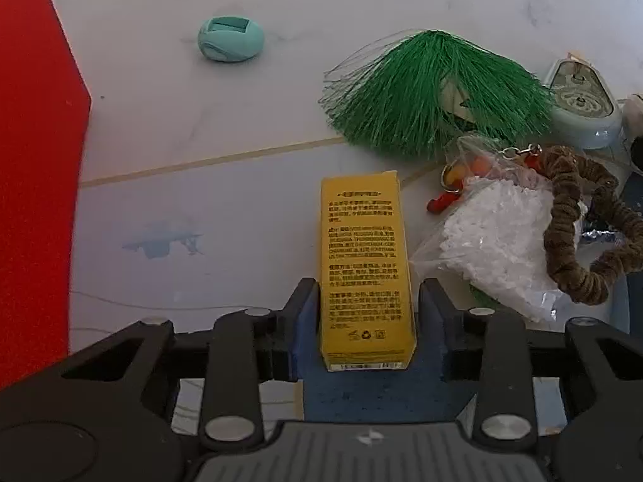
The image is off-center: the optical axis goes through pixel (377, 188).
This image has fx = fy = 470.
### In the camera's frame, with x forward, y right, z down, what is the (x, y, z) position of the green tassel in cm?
(21.7, 2.9, -4.2)

